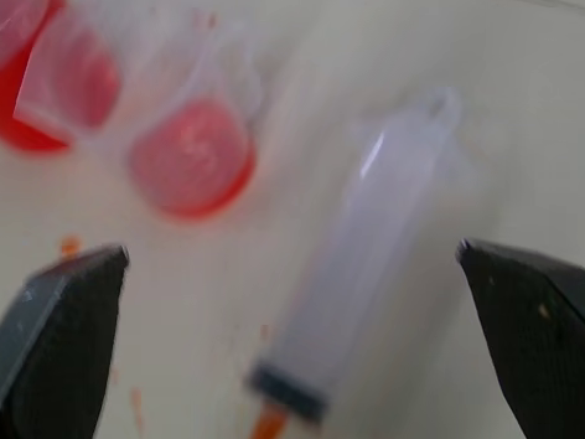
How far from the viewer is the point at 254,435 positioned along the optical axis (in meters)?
0.18

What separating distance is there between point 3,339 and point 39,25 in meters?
0.22

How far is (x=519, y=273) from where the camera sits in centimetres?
8.4

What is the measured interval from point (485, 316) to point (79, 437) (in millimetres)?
75

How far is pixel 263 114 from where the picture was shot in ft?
0.81

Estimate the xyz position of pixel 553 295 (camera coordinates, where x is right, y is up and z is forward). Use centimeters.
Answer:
(3.8, -1.1, 7.5)

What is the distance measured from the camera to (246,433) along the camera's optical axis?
0.603 ft

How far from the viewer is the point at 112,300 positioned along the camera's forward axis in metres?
0.09

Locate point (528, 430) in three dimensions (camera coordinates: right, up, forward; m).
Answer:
(0.038, -0.034, 0.081)

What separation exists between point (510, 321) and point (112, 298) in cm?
7.1

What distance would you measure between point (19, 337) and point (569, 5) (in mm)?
282

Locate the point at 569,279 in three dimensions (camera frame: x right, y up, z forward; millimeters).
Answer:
(41, -9, 76)

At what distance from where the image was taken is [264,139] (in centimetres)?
24.3

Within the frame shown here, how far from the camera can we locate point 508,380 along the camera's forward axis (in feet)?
0.29

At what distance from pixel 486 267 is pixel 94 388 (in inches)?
2.91

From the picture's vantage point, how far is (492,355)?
9.3 centimetres

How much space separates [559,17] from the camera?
0.25 m
